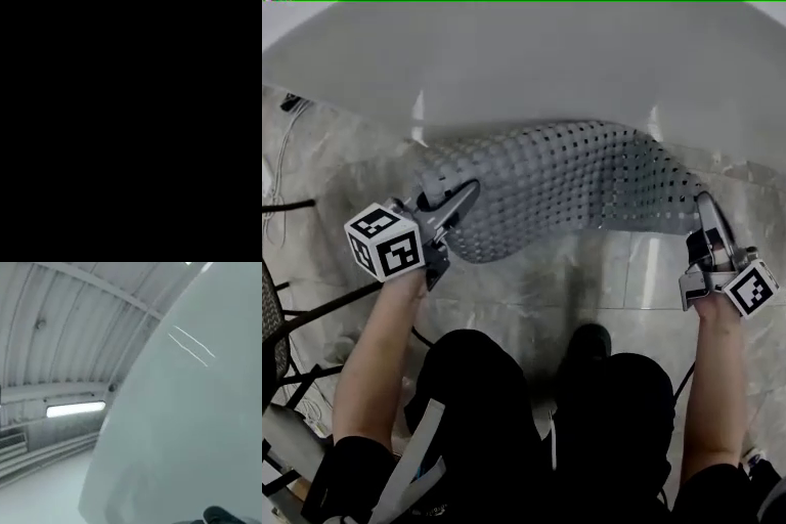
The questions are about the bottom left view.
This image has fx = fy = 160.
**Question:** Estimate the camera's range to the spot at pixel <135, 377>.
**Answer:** It's about 31.6 cm away.

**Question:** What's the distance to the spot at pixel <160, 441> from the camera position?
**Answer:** Depth: 28.2 cm.

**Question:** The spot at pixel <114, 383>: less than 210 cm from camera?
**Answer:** no

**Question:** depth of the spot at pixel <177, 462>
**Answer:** Looks like 25.9 cm.

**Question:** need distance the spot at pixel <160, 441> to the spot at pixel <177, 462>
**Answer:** ~5.0 cm

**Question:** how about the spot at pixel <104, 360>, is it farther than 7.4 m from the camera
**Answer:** no

